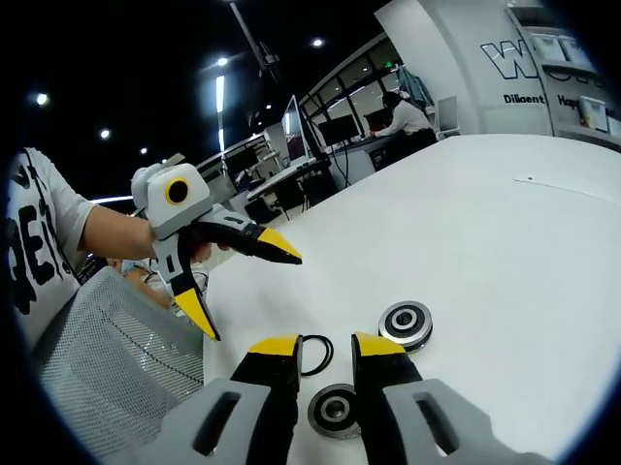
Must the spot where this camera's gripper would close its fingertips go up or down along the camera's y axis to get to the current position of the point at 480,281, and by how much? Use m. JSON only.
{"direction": "up", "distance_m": 0.022}

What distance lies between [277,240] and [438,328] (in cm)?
16.5

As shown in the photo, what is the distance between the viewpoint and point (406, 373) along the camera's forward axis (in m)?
0.062

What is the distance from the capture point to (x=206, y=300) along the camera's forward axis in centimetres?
34.7

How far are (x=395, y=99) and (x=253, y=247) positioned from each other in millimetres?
2129

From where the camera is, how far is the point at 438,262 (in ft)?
0.646

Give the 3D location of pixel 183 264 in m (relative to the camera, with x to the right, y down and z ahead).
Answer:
(-0.129, 0.025, 0.164)

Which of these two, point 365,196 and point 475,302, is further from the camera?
point 365,196

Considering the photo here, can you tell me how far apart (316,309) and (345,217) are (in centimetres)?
24.0

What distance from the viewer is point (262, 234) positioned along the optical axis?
0.647 feet

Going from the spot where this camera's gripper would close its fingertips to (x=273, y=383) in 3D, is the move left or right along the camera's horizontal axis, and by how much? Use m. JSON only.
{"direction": "left", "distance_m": 0.023}

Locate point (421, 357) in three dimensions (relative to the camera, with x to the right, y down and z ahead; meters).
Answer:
(0.075, 0.088, 0.120)

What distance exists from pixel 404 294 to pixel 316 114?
5063 mm

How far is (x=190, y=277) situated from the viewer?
0.501 ft

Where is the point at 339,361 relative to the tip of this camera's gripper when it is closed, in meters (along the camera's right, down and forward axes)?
(0.012, 0.041, 0.023)

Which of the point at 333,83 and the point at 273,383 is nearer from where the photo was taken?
the point at 273,383

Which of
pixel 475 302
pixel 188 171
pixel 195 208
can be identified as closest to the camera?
pixel 475 302

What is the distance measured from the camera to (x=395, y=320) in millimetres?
140

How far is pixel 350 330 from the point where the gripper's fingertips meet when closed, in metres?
0.058

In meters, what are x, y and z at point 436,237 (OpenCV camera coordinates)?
(0.148, -0.001, 0.233)

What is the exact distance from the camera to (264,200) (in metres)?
3.597

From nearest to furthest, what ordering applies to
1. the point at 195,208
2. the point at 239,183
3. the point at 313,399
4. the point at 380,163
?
the point at 313,399
the point at 195,208
the point at 380,163
the point at 239,183

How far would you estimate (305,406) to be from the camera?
0.392ft

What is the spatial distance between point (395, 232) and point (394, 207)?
0.313 feet

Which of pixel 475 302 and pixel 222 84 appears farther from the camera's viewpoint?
pixel 222 84

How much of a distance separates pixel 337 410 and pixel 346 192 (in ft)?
1.785

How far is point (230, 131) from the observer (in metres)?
4.053
